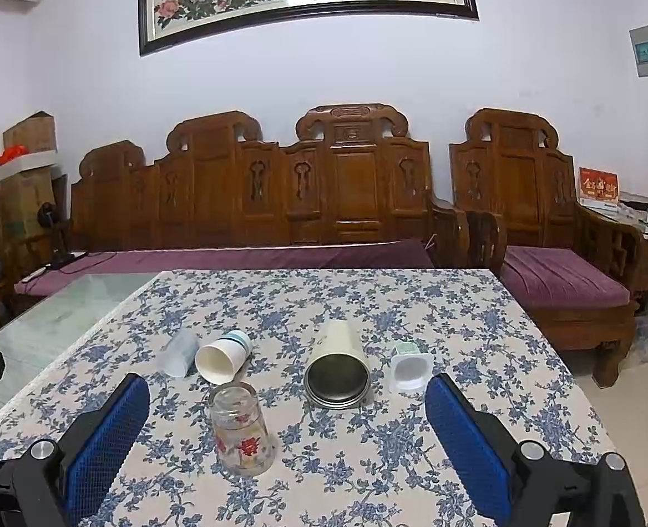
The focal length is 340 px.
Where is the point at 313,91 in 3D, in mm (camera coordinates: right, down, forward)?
(-32, -830, 1509)

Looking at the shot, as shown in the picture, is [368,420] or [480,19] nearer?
[368,420]

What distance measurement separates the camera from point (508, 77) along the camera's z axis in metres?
1.348

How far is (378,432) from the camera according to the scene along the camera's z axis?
0.404m

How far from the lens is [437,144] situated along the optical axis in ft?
4.967

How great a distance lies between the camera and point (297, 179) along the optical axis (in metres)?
1.588

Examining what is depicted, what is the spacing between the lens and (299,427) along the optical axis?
0.417 metres

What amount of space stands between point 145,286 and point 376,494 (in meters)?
0.846

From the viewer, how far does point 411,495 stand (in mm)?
305

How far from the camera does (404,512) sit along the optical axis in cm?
28.4

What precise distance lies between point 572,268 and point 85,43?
2.944m

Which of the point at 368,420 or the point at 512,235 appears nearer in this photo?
the point at 368,420

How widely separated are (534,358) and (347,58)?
58.73 inches

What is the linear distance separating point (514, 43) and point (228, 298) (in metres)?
1.794

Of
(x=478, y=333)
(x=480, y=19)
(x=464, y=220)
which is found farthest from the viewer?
(x=480, y=19)

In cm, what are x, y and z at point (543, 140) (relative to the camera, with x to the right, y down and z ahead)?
(112.7, -63.1, 139.5)

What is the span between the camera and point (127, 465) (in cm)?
32.9

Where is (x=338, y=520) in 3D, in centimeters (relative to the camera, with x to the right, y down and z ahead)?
(2.3, 26.3, 28.1)

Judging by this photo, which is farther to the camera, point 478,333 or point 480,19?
point 480,19

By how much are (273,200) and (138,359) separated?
1164 millimetres

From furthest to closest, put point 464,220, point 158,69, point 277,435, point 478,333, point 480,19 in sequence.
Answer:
point 158,69
point 480,19
point 464,220
point 478,333
point 277,435

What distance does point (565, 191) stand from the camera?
1.396m

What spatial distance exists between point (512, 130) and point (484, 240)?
760 mm
